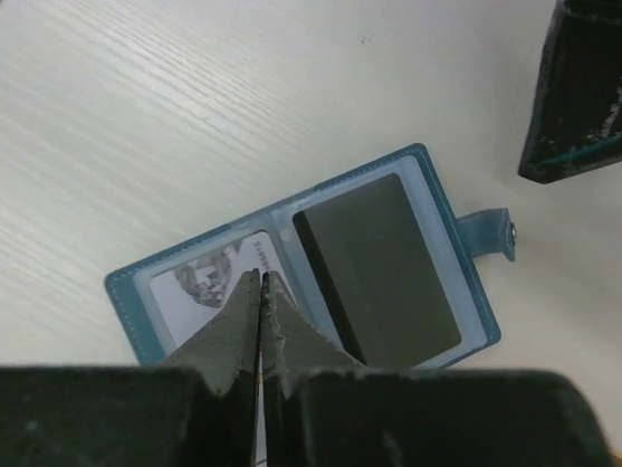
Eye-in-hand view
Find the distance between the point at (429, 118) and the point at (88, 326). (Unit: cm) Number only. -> 18.4
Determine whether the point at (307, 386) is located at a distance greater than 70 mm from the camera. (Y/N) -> N.
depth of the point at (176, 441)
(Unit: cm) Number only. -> 3.2
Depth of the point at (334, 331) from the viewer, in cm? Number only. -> 21.8
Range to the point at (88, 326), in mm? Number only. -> 198
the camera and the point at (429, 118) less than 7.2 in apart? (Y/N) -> N.
